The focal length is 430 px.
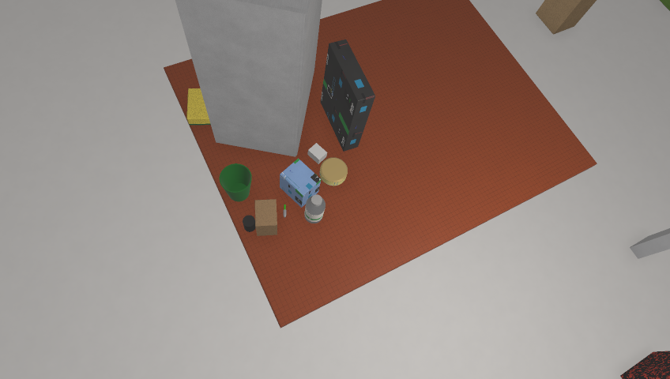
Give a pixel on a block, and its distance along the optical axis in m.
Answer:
(317,153), 1.325 m

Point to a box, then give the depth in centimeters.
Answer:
(346, 95), 117.9 centimeters

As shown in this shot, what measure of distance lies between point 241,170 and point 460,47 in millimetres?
960

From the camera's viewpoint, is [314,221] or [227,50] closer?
[227,50]

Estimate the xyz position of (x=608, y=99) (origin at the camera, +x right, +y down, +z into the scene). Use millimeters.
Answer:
(1555, -514, 2420)

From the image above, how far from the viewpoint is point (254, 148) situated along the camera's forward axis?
1331 millimetres

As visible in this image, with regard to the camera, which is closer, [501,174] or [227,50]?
[227,50]

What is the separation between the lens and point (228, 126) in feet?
4.045

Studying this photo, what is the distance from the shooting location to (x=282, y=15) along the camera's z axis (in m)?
0.817

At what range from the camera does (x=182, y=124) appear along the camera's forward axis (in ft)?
6.713

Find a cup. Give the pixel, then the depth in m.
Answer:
(236,181), 1.278 m

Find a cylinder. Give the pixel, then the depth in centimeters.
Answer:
[249,223], 119.3 centimeters

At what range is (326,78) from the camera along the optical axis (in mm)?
1294

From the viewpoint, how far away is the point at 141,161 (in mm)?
1948

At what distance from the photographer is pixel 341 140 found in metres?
1.350

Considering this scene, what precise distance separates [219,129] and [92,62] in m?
1.303

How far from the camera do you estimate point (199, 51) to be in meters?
0.949

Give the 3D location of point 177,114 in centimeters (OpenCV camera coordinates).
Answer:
(-76.3, -36.5, 206.4)

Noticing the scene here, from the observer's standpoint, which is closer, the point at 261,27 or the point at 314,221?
the point at 261,27

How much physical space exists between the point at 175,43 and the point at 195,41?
4.836 ft

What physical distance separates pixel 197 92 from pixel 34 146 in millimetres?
1082
